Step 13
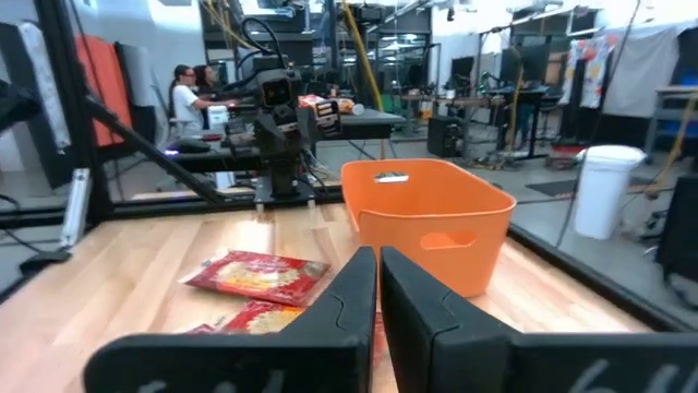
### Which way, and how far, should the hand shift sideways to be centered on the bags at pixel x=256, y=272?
0.133 m left

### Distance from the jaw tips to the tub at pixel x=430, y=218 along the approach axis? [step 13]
Around 0.240 m

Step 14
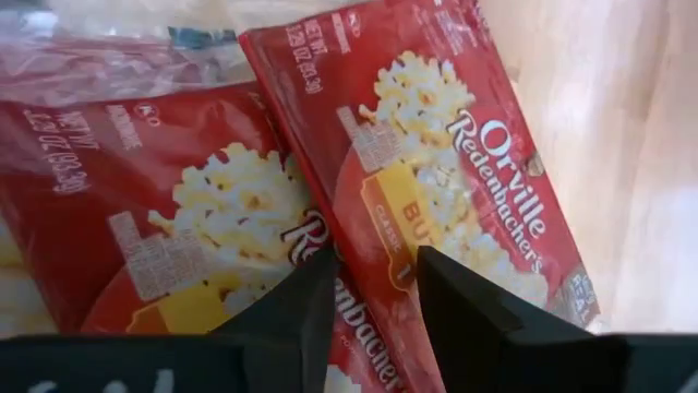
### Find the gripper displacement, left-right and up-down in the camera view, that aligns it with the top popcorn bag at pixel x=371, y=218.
0.003 m left; 0.012 m up

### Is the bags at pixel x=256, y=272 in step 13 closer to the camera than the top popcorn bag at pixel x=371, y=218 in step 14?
No

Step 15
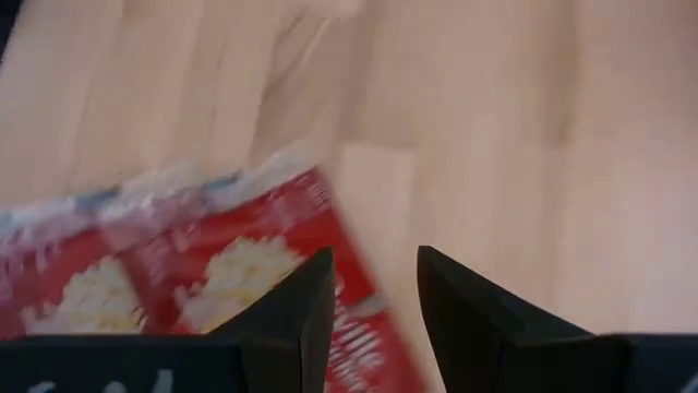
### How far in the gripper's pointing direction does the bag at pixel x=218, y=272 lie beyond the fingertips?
Around 0.057 m

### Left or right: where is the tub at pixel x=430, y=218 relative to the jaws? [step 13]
Right

